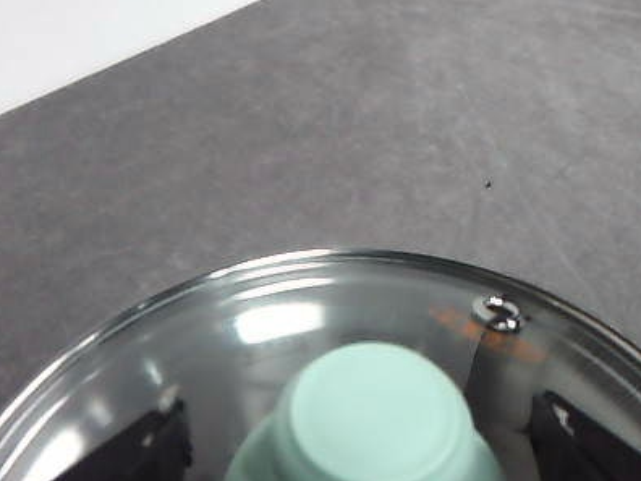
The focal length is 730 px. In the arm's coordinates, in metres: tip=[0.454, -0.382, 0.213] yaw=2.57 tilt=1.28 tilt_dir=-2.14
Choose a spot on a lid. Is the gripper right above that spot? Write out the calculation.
Lid: at (227, 337)
Going straight down, the gripper lands at: (369, 418)
Offset right in the image ≈ -0.036 m
Offset up in the image ≈ 0.048 m
Image right, in the arm's axes = (cos(yaw), sin(yaw)) = (cos(2.57), sin(2.57)) = (-0.841, 0.541)
Image up, in the arm's axes = (-sin(yaw), cos(yaw)) = (-0.541, -0.841)
Move = offset right × image right + offset up × image up = -0.036 × (-0.841, 0.541) + 0.048 × (-0.541, -0.841) = (0.004, -0.060) m
New position = tip + move = (0.454, -0.382) + (0.004, -0.060) = (0.458, -0.442) m
Length of the move = √(0.004² + (-0.060)²) = 0.060 m
Lined up (within 0.02 m)? 0.060 ≥ 0.02, so no
